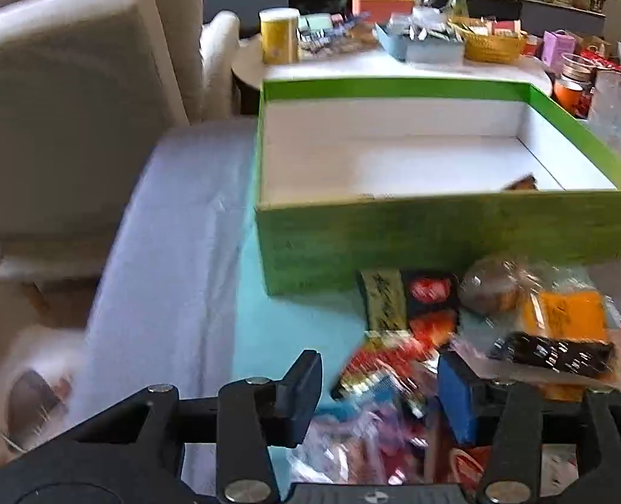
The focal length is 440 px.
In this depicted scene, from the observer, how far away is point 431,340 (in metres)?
0.22

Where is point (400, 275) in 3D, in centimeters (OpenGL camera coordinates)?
(4.8, -1.3, -23.6)

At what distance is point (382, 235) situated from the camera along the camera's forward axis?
0.793 ft

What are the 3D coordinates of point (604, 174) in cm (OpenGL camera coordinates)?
(23.6, 6.5, -30.1)

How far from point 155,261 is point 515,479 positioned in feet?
0.95

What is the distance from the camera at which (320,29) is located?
1.00 m

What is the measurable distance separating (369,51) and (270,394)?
1023mm

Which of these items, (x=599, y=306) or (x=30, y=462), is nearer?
(x=30, y=462)

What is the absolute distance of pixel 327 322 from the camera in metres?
0.26

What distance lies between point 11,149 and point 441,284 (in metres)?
0.62

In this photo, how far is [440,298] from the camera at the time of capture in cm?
22.7

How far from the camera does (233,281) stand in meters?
0.29

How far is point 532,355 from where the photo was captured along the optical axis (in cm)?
17.4

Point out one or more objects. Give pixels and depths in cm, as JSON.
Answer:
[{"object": "beige sofa", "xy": [50, 87], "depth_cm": 44.9}, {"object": "green box", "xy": [436, 241], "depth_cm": 24.8}]

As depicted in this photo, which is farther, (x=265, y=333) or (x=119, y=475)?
(x=265, y=333)

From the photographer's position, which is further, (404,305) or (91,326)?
(91,326)

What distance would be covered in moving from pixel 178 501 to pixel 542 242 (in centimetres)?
26.4

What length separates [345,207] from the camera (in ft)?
0.75
